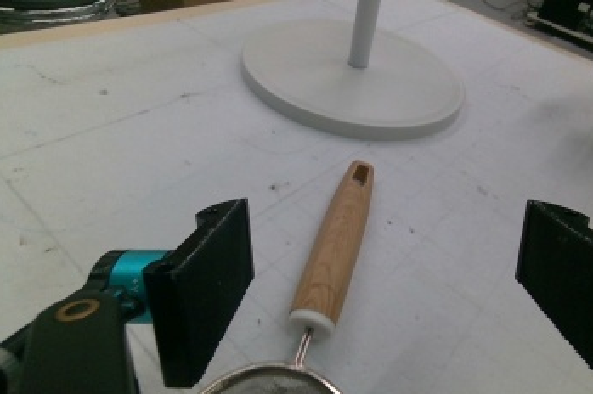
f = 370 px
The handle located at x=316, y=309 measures 22 mm across.
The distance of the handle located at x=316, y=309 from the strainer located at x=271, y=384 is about 34 mm.
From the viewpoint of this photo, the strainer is 148 mm away.
